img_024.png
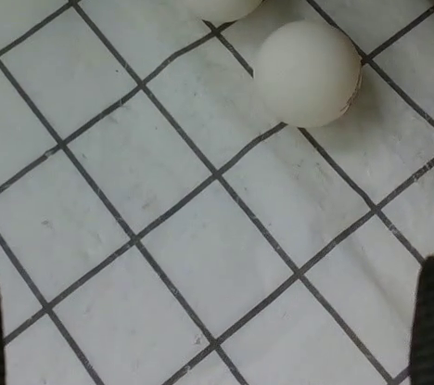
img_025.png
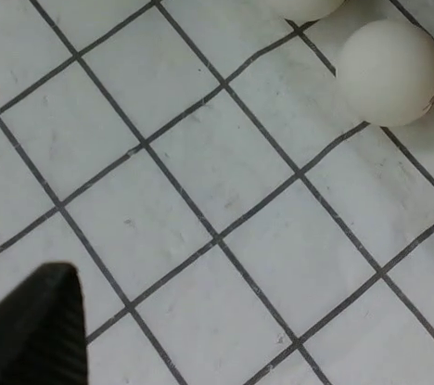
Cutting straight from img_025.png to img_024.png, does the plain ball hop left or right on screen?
Left
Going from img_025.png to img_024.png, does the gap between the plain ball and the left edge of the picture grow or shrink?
Shrink
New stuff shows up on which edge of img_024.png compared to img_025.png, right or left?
Right
